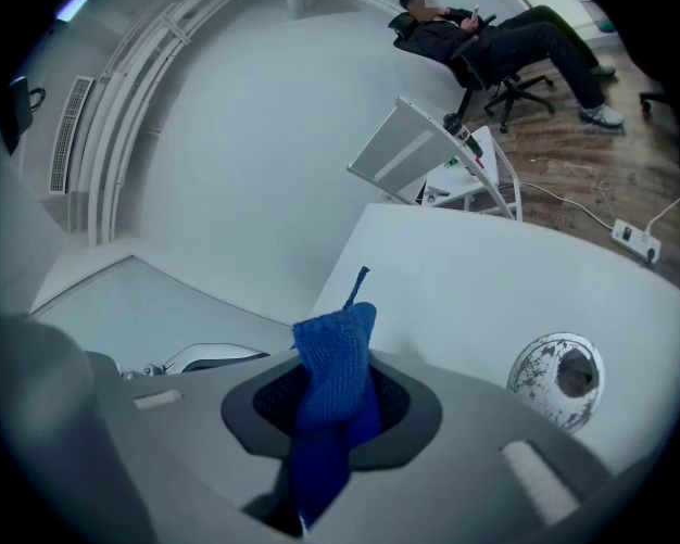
Q: Please identify which of the point at column 469, row 302 and the point at column 316, row 136 is nearest the camera.
A: point at column 469, row 302
Q: Looking at this photo, what's the depth of the point at column 286, row 119 in centimetres? No need to be exact. Digits only.
A: 103
Q: How do the point at column 219, row 279 and the point at column 488, row 290 compare, which is closer to the camera?
A: point at column 488, row 290
Q: How far is it from the point at column 299, row 167 over to the point at column 488, row 290 in centimetres? No need to be exact. Digits only.
A: 144
